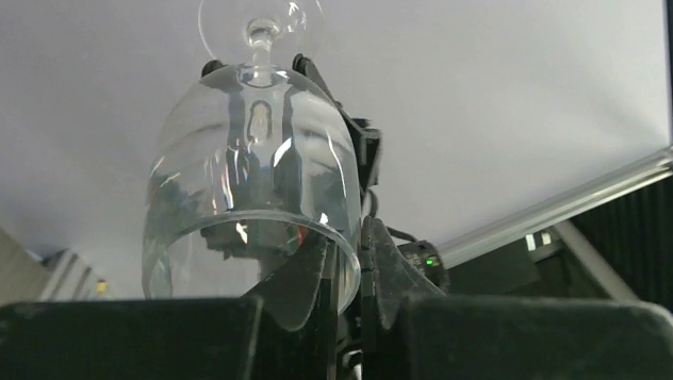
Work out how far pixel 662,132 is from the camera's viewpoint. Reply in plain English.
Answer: From the viewpoint of this photo, pixel 662,132 is 0.713 metres away.
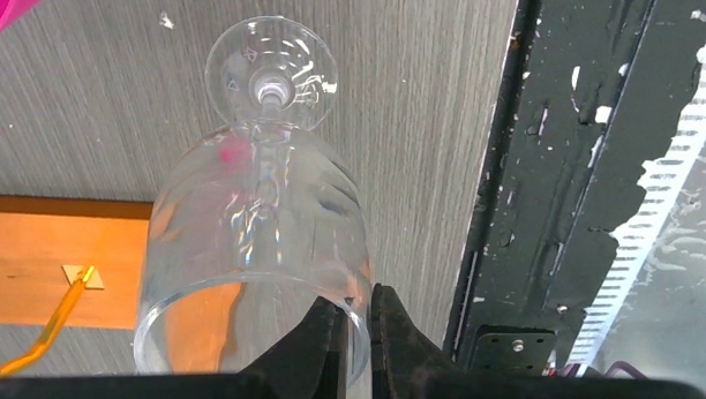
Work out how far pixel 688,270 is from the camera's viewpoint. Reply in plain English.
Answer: From the viewpoint of this photo, pixel 688,270 is 0.384 metres away.
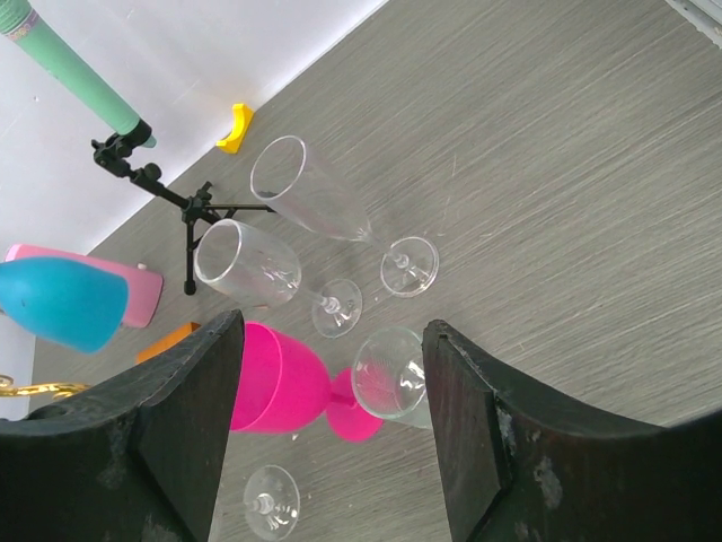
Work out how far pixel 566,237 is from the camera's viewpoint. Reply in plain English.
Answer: From the viewpoint of this photo, pixel 566,237 is 0.438 metres away.
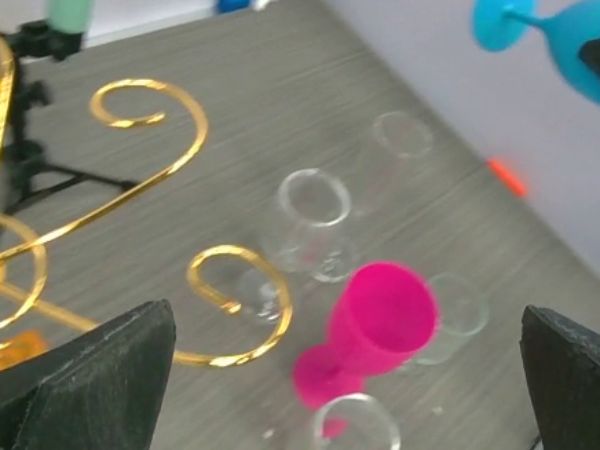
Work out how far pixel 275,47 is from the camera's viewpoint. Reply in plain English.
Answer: From the viewpoint of this photo, pixel 275,47 is 0.883 metres away.
